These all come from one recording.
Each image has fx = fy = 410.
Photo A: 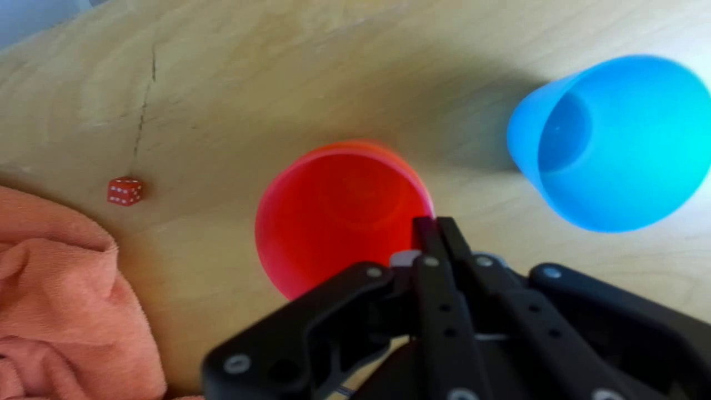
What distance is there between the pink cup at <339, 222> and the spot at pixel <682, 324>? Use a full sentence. Measured in 3D, the distance from the pink cup at <339, 222> to the spot at pixel <682, 324> is 7.2 inches.
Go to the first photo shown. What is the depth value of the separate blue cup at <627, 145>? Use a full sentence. The separate blue cup at <627, 145> appears at a camera distance of 8.9 inches.
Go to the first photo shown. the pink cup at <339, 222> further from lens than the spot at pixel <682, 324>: Yes.
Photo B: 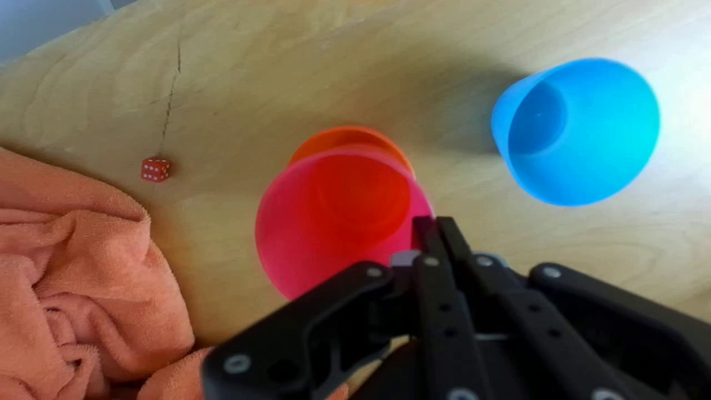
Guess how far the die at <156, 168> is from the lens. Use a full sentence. The distance from the camera to the die at <156, 168> is 12.3 inches.
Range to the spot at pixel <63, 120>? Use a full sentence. The depth at the spot at pixel <63, 120> is 12.7 inches.
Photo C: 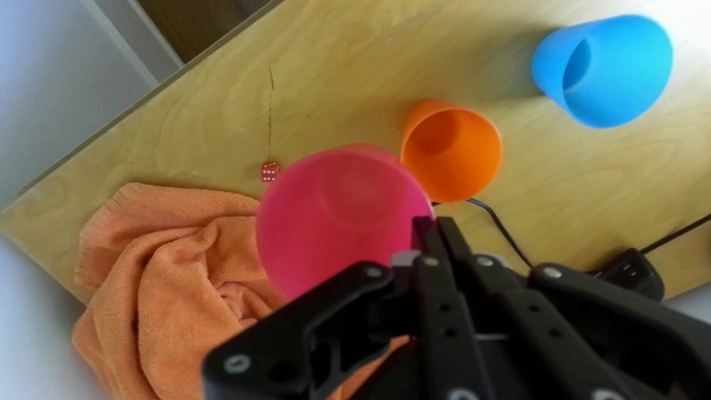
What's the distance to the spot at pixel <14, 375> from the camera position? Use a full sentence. The camera sees the spot at pixel <14, 375> at a depth of 16.0 inches.
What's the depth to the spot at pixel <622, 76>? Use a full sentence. In this image, the depth of the spot at pixel <622, 76> is roughly 12.8 inches.
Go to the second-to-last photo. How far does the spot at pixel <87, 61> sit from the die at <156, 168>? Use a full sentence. The real-world distance between the die at <156, 168> and the spot at pixel <87, 61> is approximately 3.7 inches.
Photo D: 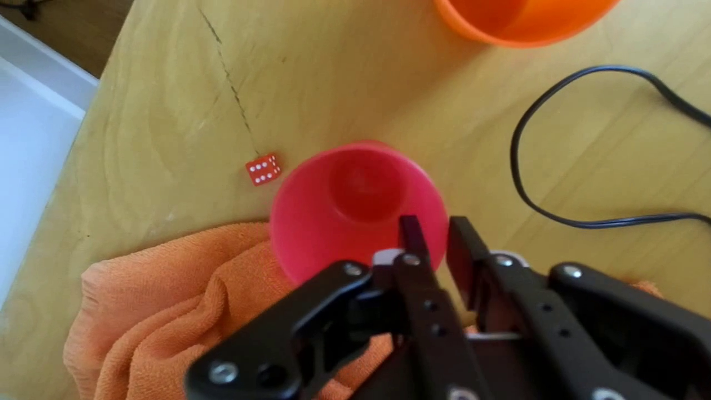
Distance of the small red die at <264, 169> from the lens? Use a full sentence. From the look of it, the small red die at <264, 169> is 9.6 inches from the camera.
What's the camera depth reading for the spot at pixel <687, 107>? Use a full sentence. The spot at pixel <687, 107> has a depth from the camera of 9.0 inches.
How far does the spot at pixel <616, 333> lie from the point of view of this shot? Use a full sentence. Relative to the camera, the spot at pixel <616, 333> sits at a depth of 4.2 inches.
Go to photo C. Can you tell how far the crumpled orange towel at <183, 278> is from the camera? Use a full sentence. The camera sees the crumpled orange towel at <183, 278> at a depth of 14.6 inches.
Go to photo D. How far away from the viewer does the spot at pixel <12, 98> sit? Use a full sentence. The range from the camera to the spot at pixel <12, 98> is 34.1 inches.
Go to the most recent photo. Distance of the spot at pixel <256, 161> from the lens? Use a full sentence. From the lens, the spot at pixel <256, 161> is about 9.6 inches away.
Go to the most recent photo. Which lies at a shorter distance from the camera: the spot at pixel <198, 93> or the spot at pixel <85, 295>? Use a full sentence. From the camera's viewpoint, the closer of the spot at pixel <198, 93> and the spot at pixel <85, 295> is the spot at pixel <198, 93>.
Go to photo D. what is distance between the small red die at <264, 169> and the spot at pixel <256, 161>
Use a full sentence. Going straight from the small red die at <264, 169> to the spot at pixel <256, 161> covers 0.3 inches.
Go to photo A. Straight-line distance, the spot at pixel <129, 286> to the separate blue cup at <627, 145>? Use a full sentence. Going straight from the spot at pixel <129, 286> to the separate blue cup at <627, 145> covers 13.5 inches.
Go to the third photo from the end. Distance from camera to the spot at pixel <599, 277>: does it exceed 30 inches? No.
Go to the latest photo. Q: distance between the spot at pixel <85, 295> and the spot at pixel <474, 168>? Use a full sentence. distance from the spot at pixel <85, 295> to the spot at pixel <474, 168> is roughly 11.0 inches
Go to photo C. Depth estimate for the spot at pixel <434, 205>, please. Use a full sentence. From where the picture was taken, the spot at pixel <434, 205> is about 16.5 inches away.
